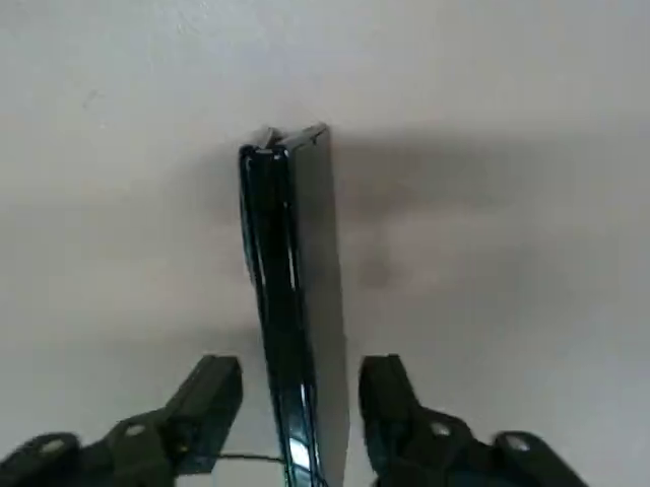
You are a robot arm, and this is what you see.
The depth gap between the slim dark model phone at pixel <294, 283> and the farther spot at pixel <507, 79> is 0.043 m.
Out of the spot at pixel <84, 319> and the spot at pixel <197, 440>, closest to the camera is the spot at pixel <197, 440>.
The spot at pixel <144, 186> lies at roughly 0.163 m from the camera.
